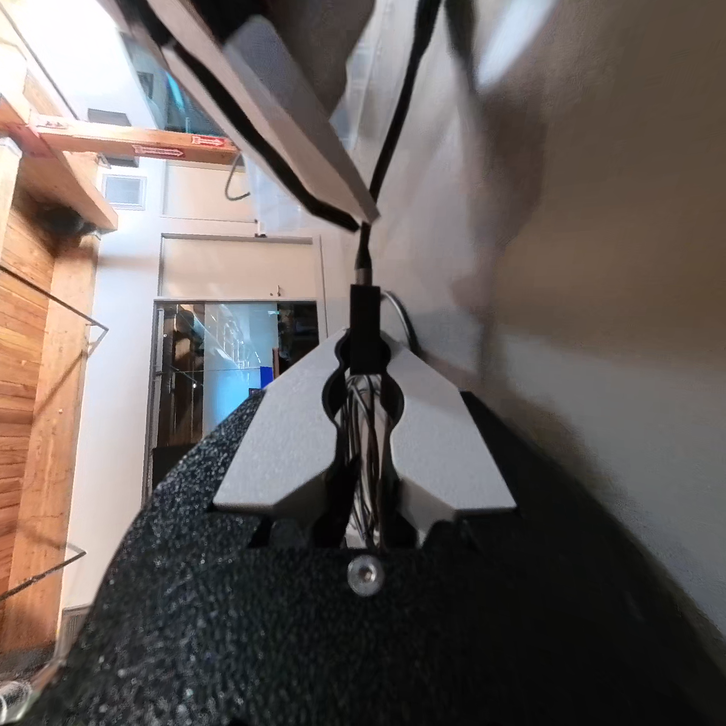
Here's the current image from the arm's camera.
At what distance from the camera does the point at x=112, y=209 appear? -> 3837mm.
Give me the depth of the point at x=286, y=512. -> 64mm.
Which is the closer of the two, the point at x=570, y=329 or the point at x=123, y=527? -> The point at x=570, y=329.
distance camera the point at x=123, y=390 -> 3536mm.
